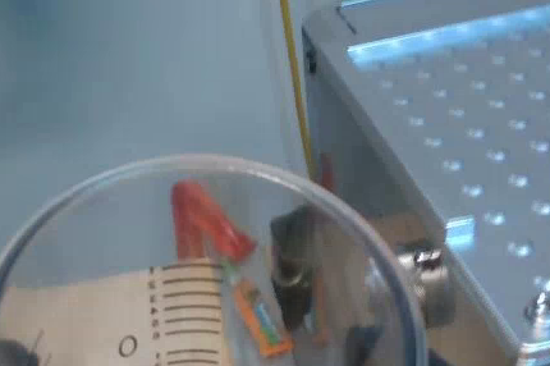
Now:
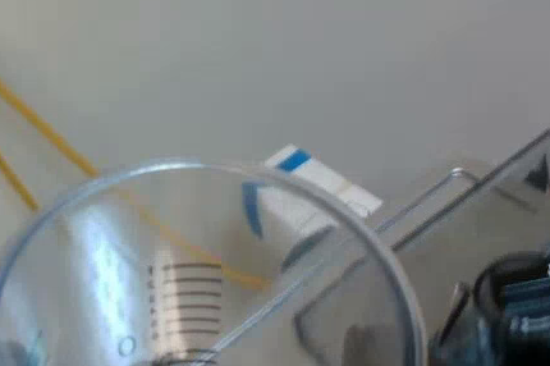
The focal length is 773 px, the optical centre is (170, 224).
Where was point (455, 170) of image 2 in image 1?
out of view
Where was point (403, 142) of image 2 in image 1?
out of view
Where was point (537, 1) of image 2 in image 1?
out of view
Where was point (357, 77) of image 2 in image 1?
out of view
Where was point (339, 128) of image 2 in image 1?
out of view
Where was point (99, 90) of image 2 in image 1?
out of view
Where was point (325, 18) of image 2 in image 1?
out of view
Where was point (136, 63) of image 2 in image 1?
out of view
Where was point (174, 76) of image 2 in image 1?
out of view
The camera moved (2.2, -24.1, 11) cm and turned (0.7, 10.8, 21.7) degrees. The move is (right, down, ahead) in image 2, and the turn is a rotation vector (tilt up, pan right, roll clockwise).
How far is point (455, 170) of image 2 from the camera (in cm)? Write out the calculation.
Same point in image 1: out of view, so can't triangulate
Estimated depth ≈ 38.5 cm
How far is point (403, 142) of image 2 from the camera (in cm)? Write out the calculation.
Same point in image 1: out of view, so can't triangulate
Estimated depth ≈ 90.3 cm
